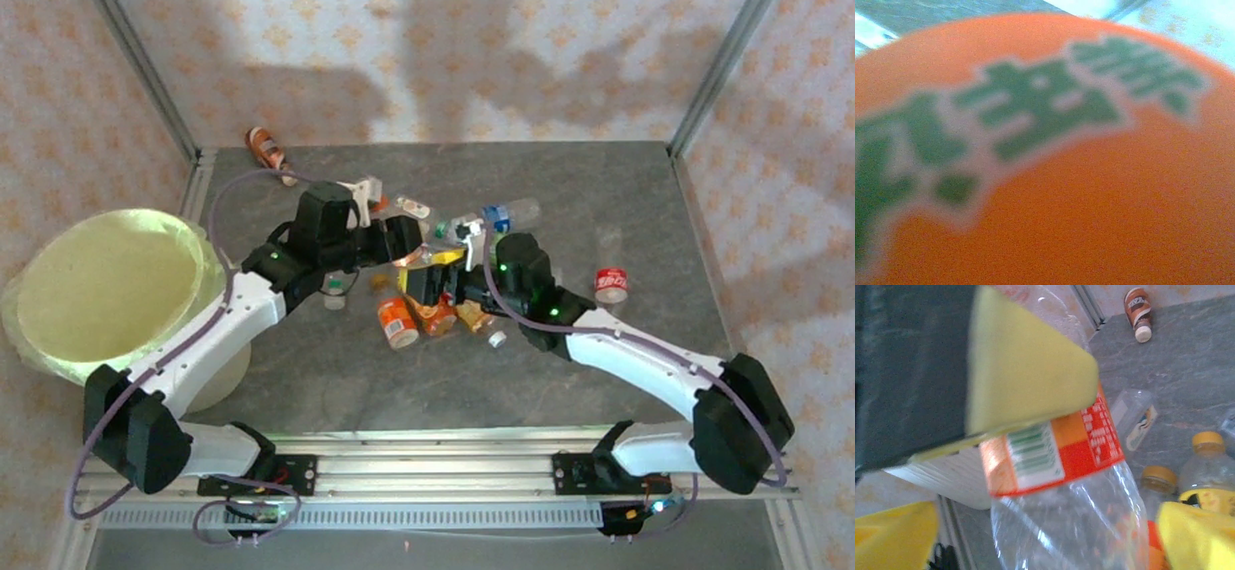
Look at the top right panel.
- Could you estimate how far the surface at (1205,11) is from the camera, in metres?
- about 0.579 metres
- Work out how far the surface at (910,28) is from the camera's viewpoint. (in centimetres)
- about 33.7 centimetres
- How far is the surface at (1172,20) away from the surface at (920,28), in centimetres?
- about 62.9 centimetres
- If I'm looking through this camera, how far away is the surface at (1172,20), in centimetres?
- about 63.0 centimetres
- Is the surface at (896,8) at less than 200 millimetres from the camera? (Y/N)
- N
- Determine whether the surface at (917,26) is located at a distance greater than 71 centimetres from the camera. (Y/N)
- N
